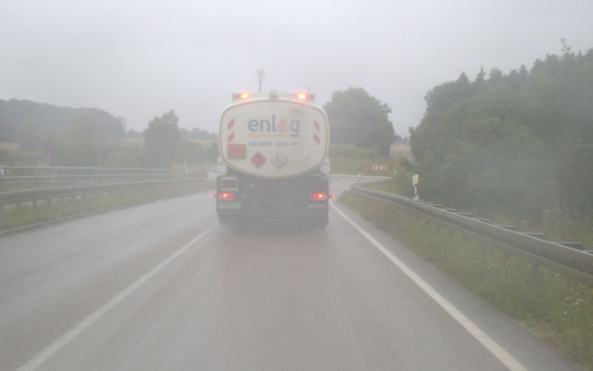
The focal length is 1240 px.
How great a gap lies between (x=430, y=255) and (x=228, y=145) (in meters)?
7.29

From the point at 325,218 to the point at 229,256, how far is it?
2.18m

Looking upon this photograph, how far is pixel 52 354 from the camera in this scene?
971cm

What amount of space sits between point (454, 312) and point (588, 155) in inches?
779

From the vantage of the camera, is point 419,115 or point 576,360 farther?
point 419,115

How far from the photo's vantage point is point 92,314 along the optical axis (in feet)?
40.1

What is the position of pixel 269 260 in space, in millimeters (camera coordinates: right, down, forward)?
(-569, 1574, 26348)

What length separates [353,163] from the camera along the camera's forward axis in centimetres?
2632

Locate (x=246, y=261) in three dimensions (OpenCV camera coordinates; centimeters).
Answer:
(-105, 159, 2630)

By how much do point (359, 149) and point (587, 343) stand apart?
1658 cm

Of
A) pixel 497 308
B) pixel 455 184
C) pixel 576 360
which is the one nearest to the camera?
pixel 576 360

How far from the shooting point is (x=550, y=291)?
42.4 ft

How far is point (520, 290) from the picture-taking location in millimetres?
13961

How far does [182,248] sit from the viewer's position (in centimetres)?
2629

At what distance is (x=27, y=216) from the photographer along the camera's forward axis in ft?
89.4

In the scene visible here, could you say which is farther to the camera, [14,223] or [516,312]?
[14,223]

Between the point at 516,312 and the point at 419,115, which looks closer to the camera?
the point at 516,312

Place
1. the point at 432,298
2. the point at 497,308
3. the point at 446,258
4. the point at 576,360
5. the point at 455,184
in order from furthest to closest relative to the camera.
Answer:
the point at 455,184 → the point at 446,258 → the point at 432,298 → the point at 497,308 → the point at 576,360

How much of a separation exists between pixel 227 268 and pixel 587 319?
1596cm

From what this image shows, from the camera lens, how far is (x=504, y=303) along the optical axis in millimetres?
13089

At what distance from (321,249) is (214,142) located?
3.19 metres

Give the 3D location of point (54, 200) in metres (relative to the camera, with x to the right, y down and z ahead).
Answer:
(-6.77, 0.42, 34.77)

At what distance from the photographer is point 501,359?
964cm
